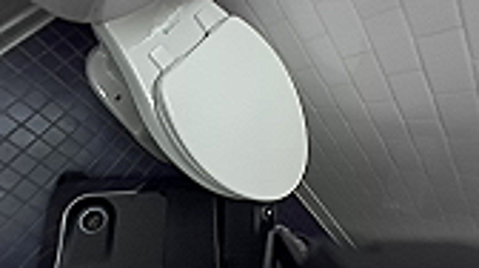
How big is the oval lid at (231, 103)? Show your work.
Real size ≈ 42.8 cm
Edge pixels: (194, 51), (292, 188)
Size in pixels = √((292 - 194)² + (188 - 51)²) = 168 px
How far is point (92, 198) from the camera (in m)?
0.576
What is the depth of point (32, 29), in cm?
72.9
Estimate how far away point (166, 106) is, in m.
0.490
